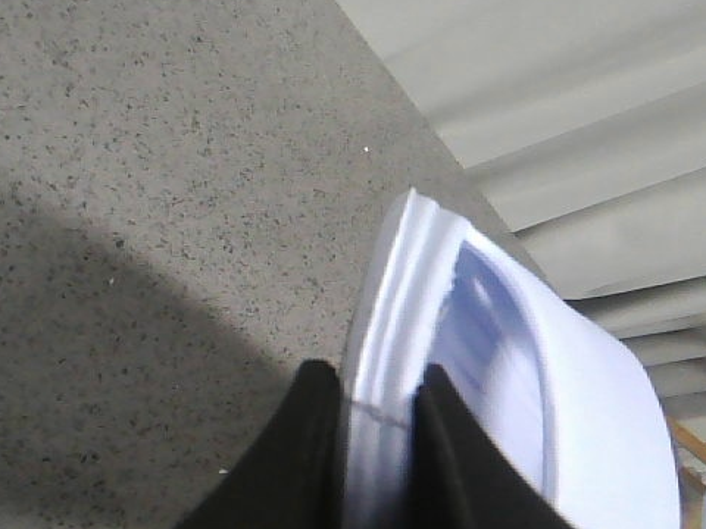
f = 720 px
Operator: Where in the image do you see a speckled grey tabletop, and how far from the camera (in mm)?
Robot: column 93, row 180, 312 mm
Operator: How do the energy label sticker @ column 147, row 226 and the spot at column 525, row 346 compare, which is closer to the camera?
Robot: I don't see any energy label sticker in this image.
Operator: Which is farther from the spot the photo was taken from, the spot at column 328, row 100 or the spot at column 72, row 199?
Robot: The spot at column 328, row 100.
